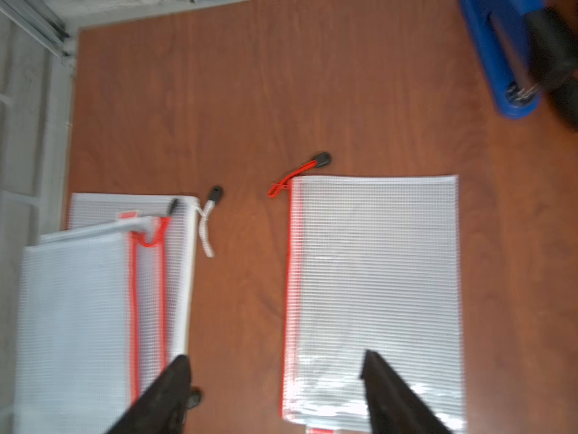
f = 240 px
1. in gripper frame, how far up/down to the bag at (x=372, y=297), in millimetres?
down 95 millimetres
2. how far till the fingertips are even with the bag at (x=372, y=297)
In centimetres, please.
about 13 centimetres
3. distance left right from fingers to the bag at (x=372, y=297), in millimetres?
right 97 millimetres
